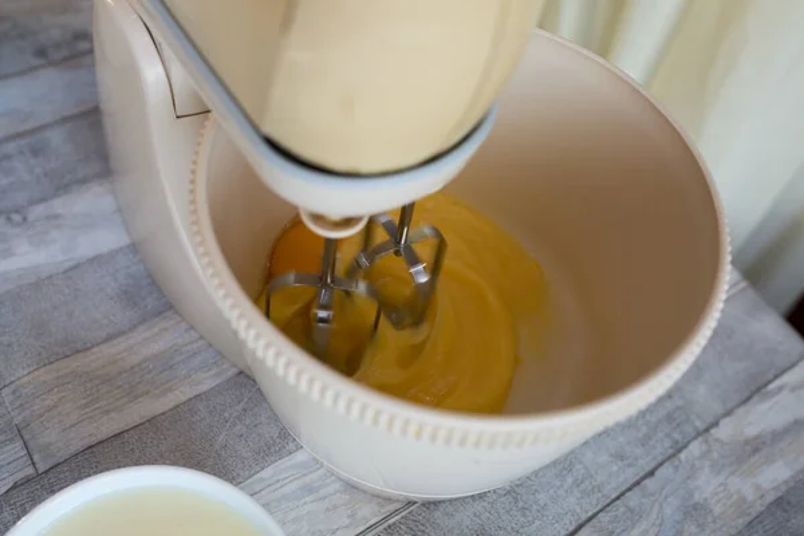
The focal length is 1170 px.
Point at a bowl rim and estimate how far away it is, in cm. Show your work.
Position in the image: (426, 416)
Endpoints: (225, 315), (704, 343)
Span in the image = sqrt((704 - 225)^2 + (343 - 315)^2) = 480 px
Physical span ≈ 17.9 cm
Depth = focal length * physical span / span in the image = 1170 * 17.9 / 480 = 43.6 cm
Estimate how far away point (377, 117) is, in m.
0.375
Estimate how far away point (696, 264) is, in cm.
50.2
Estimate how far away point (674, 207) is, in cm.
52.5
